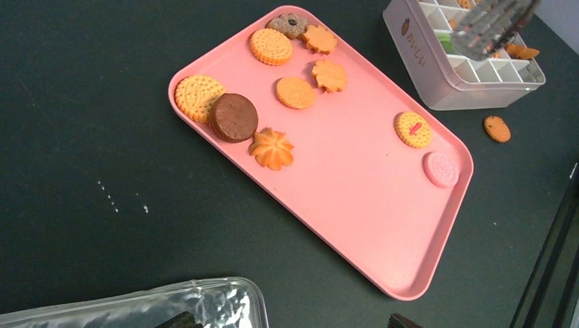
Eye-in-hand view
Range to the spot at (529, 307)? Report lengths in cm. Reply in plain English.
The camera is separated from the spot at (529, 307) by 31.4 cm.
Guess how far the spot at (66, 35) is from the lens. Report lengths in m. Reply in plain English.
The camera sees the spot at (66, 35) at a depth of 0.269 m.
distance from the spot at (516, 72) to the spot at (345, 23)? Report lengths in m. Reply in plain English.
The direct distance between the spot at (516, 72) and the spot at (345, 23) works out to 0.245 m.
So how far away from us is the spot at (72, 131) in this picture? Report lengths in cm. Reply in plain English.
Measured from the camera, the spot at (72, 131) is 23.9 cm away.
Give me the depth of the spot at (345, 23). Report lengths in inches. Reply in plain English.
The camera is separated from the spot at (345, 23) by 15.9 in.
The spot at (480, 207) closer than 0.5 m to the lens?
Yes.
